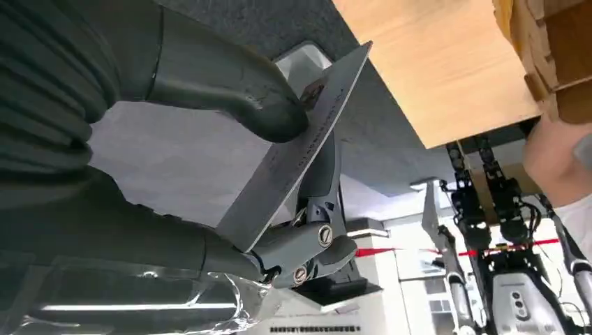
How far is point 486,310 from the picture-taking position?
162.3 centimetres

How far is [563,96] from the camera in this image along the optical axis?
0.678 ft

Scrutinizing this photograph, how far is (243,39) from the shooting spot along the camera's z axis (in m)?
1.28

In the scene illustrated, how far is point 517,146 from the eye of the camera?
1903 millimetres
